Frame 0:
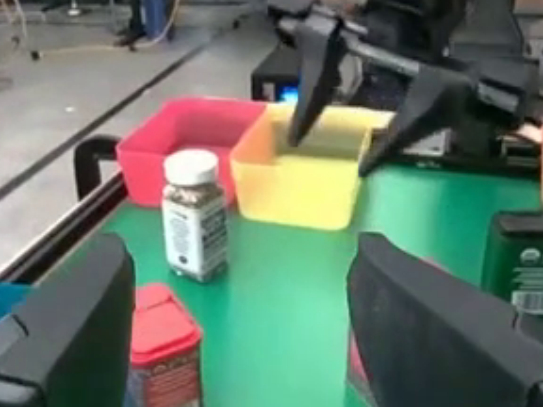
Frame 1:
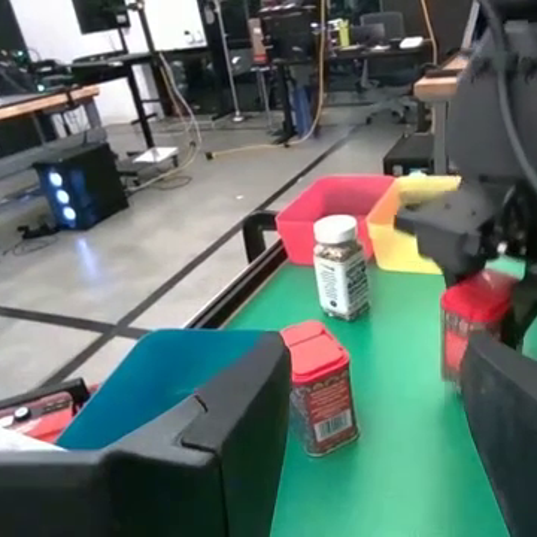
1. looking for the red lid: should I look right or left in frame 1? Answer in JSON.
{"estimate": "right"}
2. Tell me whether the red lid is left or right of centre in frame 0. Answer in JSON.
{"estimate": "left"}
